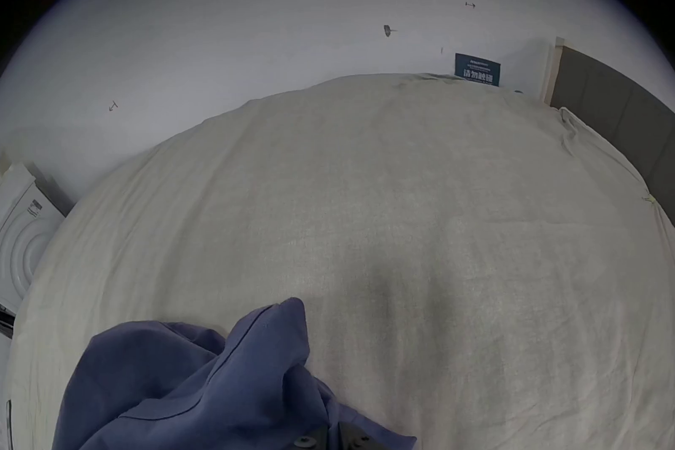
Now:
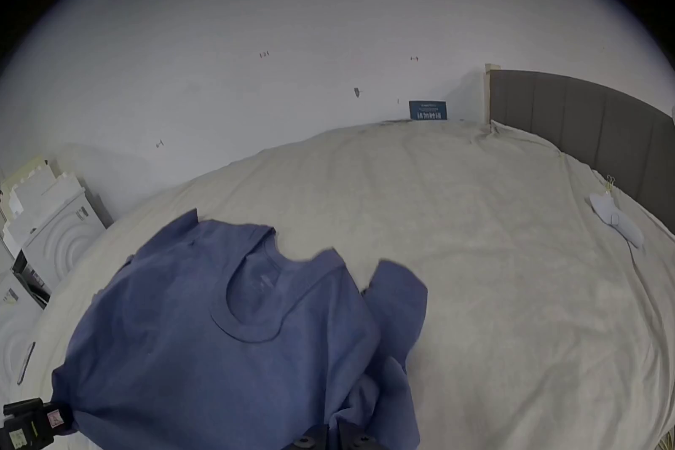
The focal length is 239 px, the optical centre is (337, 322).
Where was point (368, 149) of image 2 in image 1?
[438, 132]
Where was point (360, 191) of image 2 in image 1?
[483, 298]
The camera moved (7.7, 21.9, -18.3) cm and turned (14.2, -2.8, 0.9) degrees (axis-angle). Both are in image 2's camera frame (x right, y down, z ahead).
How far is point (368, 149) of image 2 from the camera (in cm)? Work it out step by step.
In image 1: (438, 132)
Lens distortion: too large to triangulate
Depth ≈ 48.2 cm
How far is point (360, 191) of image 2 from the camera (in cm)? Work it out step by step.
In image 1: (483, 298)
Lens distortion: too large to triangulate
Depth ≈ 33.0 cm
